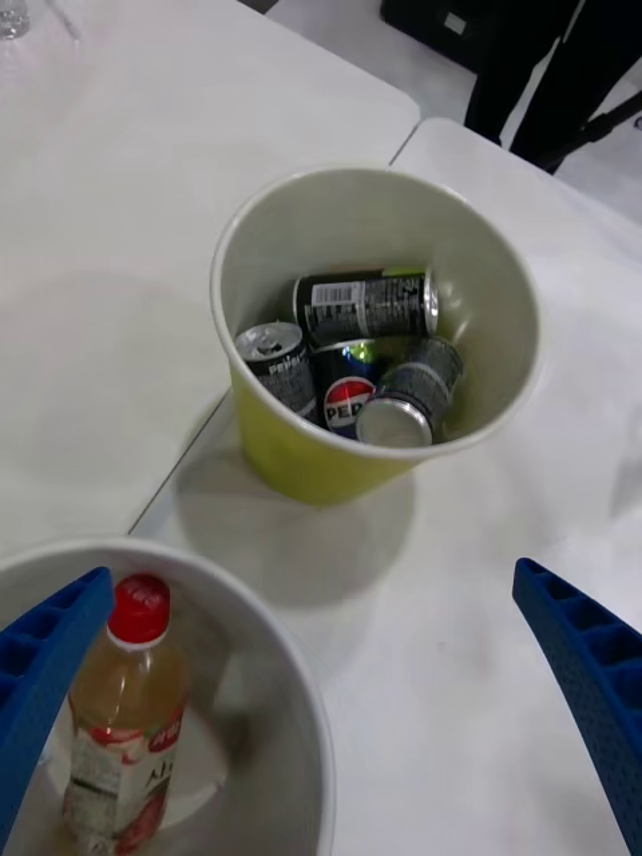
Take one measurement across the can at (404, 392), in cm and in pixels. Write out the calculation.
Physical span ≈ 5.2 cm
Edges: (380, 381), (447, 411)
Apparent span = √((447 - 380)² + (411 - 381)²) = 73 px
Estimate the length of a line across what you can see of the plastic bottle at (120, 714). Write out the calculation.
Physical span ≈ 6.1 cm
Edges: (72, 712), (182, 717)
Apparent span = √((182 - 72)² + (717 - 712)²) = 110 px
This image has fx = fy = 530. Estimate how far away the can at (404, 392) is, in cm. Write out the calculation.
Depth = focal length · physical span / apparent span = 530 · 5.2 / 73 = 37.8 cm
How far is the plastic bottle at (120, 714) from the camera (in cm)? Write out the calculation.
Depth = focal length · physical span / apparent span = 530 · 6.1 / 110 = 29.4 cm
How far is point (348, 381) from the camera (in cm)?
38.9
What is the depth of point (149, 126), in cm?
62.3
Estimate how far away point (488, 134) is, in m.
1.696
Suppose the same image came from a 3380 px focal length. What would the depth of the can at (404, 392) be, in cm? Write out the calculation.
Depth = focal length · physical span / apparent span = 3380 · 5.2 / 73 = 240.8 cm
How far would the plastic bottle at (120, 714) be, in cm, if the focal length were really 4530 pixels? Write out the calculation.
Depth = focal length · physical span / apparent span = 4530 · 6.1 / 110 = 251.2 cm
